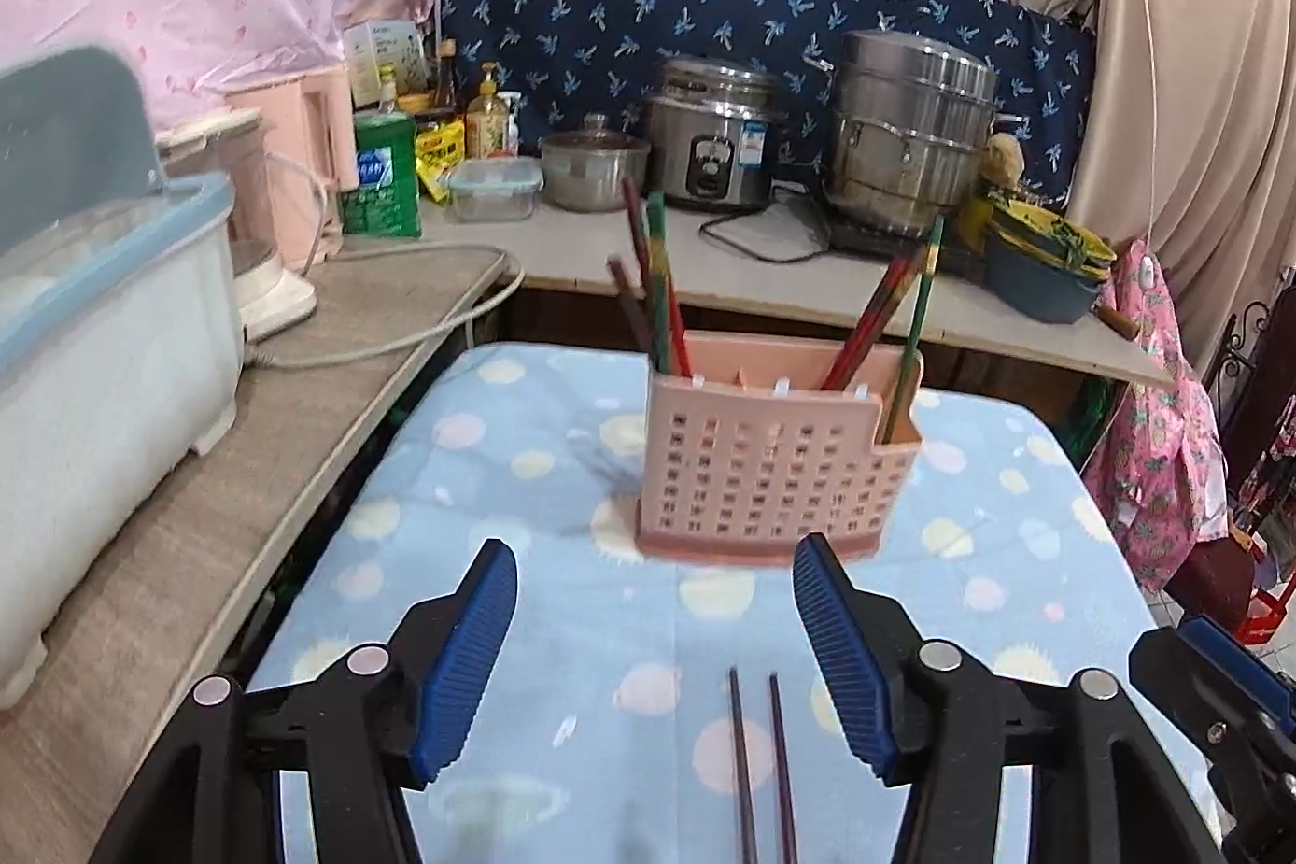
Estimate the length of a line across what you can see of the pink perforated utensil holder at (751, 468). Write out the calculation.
True size: about 15.7 cm
Opposite edges: (772, 563), (790, 339)
Apparent size = sqrt((790 - 772)^2 + (563 - 339)^2) = 225 px
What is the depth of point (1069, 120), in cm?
87.6
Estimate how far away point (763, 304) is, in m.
0.683
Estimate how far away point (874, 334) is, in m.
0.348
